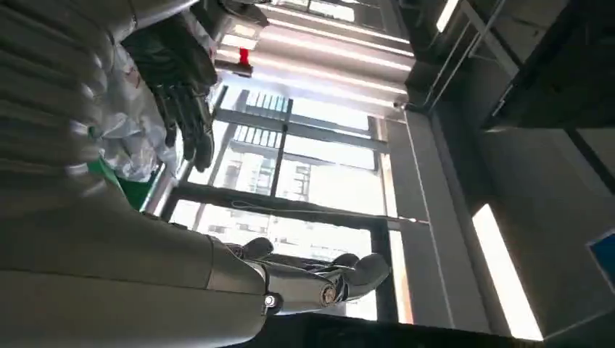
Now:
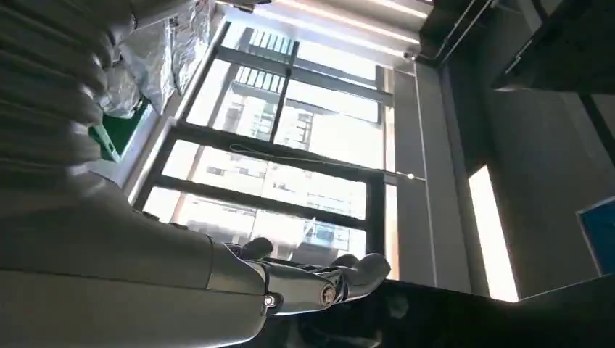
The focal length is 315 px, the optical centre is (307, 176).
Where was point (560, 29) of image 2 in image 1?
[536, 74]
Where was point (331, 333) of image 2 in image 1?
out of view
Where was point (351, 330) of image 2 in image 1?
out of view
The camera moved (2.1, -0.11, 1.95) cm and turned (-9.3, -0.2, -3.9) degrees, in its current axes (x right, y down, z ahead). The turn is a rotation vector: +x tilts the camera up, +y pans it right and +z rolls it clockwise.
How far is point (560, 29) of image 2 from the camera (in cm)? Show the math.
Same point in image 1: (536, 74)
Lens distortion: small
Without the rotation = (536, 74) rotated by (9.3, 0.2, 3.9) degrees = (561, 31)
Disparity in y = 31 - 29 = 2 px, too small to triangulate
Estimated depth ≈ 86.7 cm
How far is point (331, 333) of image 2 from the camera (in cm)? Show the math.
Same point in image 1: out of view, so can't triangulate
Estimated depth ≈ 38.6 cm
